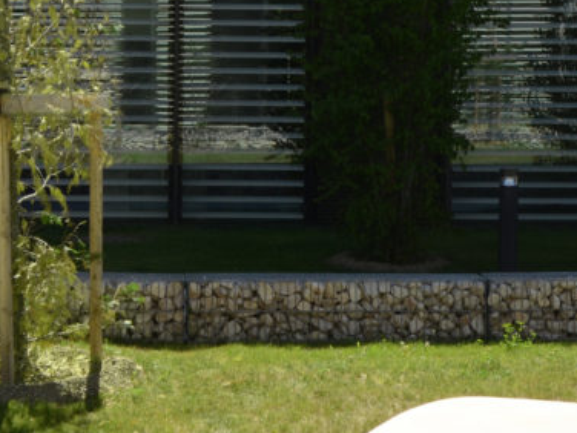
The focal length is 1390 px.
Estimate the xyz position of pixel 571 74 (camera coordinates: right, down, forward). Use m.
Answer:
(2.87, -1.45, 14.34)

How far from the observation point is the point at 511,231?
38.4ft

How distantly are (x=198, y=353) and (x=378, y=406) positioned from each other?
1.70 metres

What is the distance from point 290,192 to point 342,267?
2.37 metres

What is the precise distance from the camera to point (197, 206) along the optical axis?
553 inches

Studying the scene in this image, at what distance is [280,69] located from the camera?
45.9 ft

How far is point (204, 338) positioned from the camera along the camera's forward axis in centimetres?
975

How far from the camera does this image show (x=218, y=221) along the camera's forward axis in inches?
554

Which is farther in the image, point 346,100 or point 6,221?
point 346,100

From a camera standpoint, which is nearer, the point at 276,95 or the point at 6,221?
the point at 6,221

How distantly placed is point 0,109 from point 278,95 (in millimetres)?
6122

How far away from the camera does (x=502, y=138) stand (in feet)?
47.0

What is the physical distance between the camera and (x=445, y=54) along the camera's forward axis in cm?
1163

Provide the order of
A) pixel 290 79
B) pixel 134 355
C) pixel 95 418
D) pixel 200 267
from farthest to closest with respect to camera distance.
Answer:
pixel 290 79, pixel 200 267, pixel 134 355, pixel 95 418

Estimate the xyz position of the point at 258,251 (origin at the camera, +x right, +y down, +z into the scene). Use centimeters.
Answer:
(-27, 31, 1260)

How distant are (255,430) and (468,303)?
280 centimetres

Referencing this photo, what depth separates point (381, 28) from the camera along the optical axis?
38.2ft

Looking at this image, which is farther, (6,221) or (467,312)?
(467,312)

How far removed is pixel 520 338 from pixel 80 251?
10.4 feet

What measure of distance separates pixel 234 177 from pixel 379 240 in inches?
98.9

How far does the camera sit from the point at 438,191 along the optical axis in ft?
39.6

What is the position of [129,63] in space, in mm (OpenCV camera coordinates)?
(-1605, -1544, 13921)

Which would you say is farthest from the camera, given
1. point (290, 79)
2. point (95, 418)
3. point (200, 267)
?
point (290, 79)
